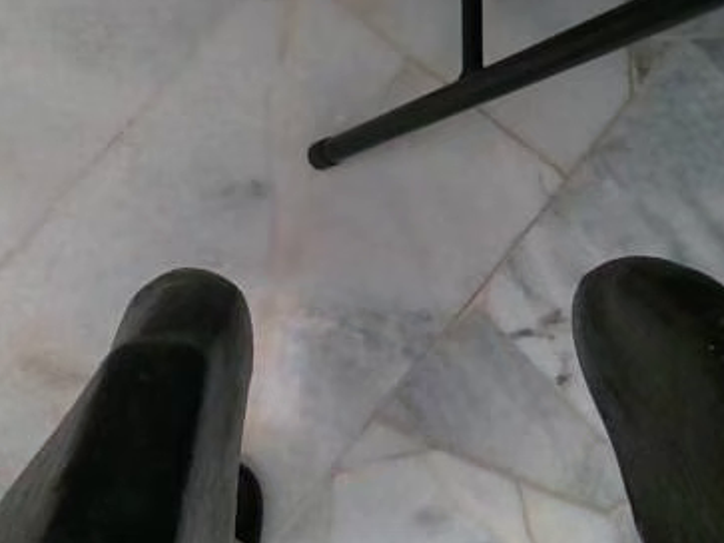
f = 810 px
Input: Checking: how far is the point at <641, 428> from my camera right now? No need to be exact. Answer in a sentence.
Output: The camera is 0.09 metres from the point at <641, 428>.
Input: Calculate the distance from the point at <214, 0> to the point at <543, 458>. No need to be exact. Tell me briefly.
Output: Somewhere around 0.47 metres.
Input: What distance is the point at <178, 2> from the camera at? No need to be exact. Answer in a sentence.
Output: Its depth is about 0.67 metres.
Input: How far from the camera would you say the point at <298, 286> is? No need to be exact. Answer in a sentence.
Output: It's roughly 0.66 metres from the lens.
